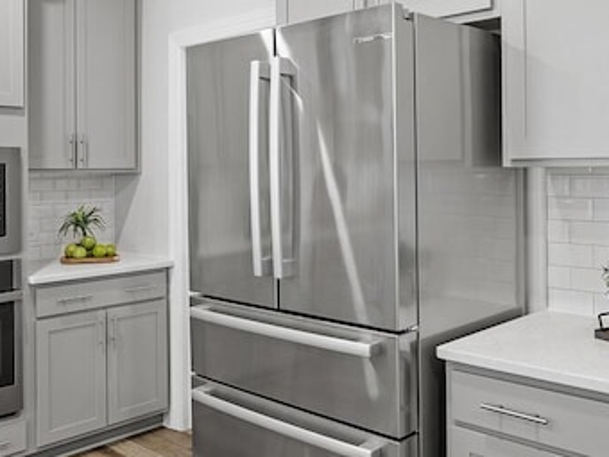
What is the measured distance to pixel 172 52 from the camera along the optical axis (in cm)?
397

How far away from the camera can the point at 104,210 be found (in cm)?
444

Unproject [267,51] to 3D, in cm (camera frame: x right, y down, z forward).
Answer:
(-12, -57, 229)

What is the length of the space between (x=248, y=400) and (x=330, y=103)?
1.04 meters

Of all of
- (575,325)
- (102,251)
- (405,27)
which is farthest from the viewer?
(102,251)

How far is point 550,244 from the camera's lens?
99.4 inches

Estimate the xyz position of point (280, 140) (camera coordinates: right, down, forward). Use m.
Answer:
(-0.07, -0.27, 2.24)

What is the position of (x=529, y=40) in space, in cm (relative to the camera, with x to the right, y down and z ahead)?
(69, -58, 216)

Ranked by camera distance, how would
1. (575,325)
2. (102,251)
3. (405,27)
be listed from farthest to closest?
(102,251) > (575,325) > (405,27)

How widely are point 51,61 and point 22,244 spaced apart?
1020 millimetres

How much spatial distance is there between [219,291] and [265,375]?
13.2 inches

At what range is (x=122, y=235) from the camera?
4.43m

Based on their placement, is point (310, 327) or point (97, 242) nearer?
point (310, 327)

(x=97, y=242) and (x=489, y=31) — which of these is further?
(x=97, y=242)

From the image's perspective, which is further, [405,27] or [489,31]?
[489,31]

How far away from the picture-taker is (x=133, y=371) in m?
3.89

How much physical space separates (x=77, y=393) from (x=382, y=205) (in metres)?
2.30

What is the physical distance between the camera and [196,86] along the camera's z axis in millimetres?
2567

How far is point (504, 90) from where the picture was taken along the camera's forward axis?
2.23 m

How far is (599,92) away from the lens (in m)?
2.03

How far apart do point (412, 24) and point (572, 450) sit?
1.20 meters

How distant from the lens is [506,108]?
223cm

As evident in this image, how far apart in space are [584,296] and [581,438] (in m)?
0.75
